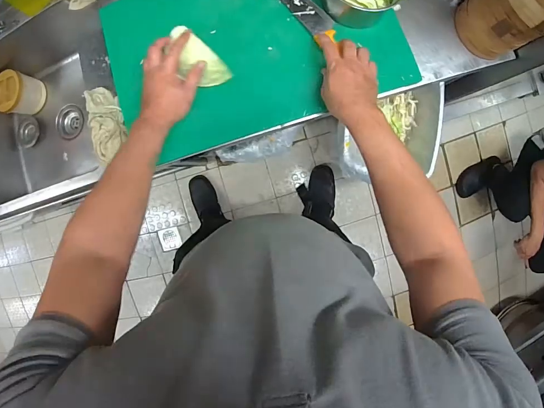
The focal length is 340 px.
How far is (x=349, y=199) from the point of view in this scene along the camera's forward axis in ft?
4.932

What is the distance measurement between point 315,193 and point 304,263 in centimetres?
116.0

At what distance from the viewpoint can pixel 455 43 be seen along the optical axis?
0.608 m

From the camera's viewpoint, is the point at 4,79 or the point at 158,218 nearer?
the point at 4,79

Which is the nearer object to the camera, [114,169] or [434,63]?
[114,169]

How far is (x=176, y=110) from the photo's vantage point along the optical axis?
0.507 metres

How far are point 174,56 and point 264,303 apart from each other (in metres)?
0.416

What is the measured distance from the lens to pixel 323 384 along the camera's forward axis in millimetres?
208

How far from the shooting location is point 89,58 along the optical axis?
0.639 metres

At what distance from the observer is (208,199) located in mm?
1485

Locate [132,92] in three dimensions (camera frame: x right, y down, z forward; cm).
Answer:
(-27.0, -21.4, 59.9)

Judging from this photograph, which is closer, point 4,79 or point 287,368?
point 287,368

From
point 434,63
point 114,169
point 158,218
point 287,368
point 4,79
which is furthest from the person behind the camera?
point 158,218

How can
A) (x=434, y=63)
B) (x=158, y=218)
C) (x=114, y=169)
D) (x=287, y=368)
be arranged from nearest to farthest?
1. (x=287, y=368)
2. (x=114, y=169)
3. (x=434, y=63)
4. (x=158, y=218)

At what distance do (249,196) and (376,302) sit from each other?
1191 millimetres

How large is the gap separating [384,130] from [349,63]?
131mm

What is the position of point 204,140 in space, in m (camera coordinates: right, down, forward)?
(-0.125, -0.117, 0.622)

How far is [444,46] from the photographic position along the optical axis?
61.1 cm

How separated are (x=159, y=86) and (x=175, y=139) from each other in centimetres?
13.9

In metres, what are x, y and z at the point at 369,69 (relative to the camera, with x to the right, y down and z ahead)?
(0.168, -0.219, 0.525)

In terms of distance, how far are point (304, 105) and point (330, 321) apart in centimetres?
43.7

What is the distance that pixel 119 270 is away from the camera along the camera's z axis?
369 mm

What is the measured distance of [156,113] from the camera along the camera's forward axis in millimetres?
497
